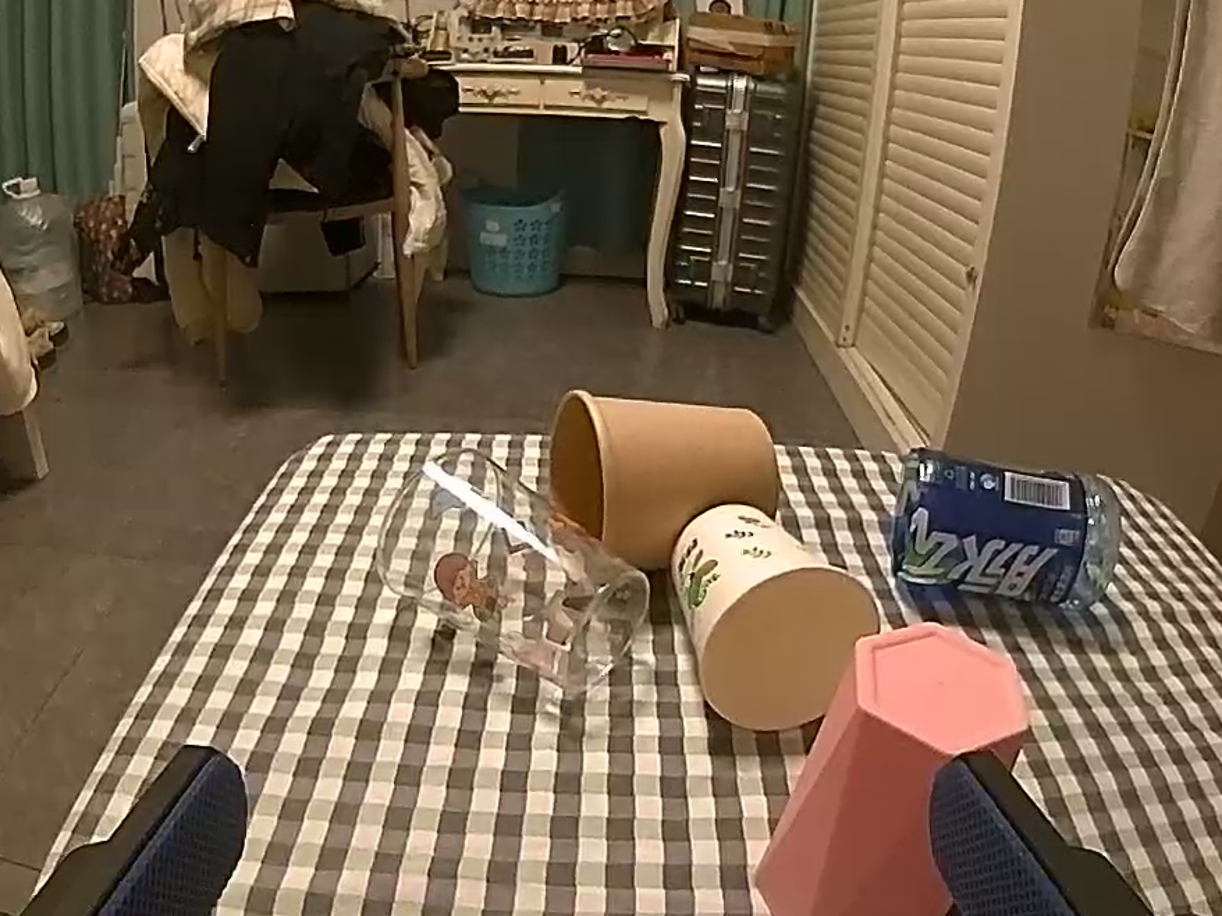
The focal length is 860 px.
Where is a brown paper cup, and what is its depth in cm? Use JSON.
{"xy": [661, 469], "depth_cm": 36.3}
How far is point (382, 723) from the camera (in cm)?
31.1
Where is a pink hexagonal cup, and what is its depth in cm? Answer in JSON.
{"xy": [884, 803], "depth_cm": 19.9}
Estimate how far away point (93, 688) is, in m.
0.982
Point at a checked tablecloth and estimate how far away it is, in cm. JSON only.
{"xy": [508, 901], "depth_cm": 24.7}
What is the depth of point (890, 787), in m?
0.196
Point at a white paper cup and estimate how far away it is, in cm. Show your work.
Location: (766, 616)
Edges: (703, 697), (803, 545)
Size in pixels = √((803 - 703)² + (697 - 545)²) = 182 px
Physical size ≈ 6.6 cm
Distance = focal length · physical size / size in pixels = 860 · 6.6 / 182 = 31.2 cm
